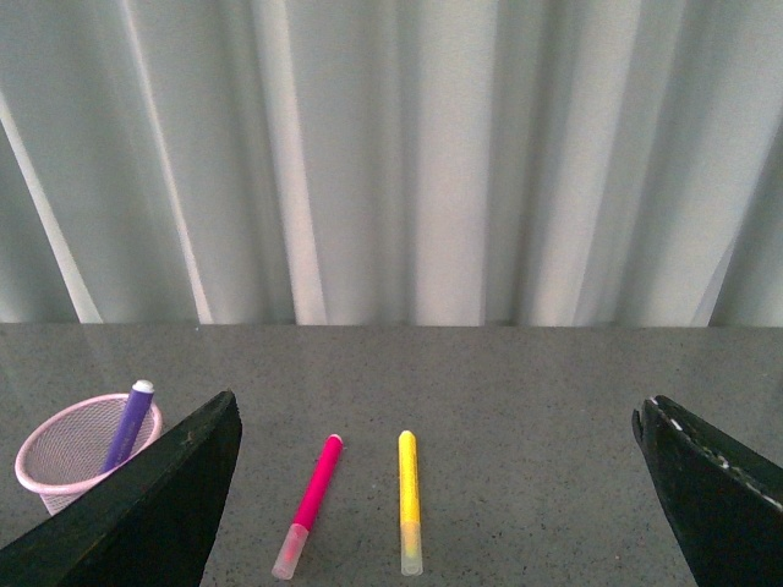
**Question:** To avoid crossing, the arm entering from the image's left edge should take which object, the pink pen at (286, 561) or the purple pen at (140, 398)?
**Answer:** the purple pen

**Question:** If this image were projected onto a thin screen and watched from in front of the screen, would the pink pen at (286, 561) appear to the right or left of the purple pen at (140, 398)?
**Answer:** right

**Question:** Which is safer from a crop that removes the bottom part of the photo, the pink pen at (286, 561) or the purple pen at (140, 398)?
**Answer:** the purple pen

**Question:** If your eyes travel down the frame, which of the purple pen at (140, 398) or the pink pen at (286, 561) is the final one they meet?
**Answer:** the pink pen

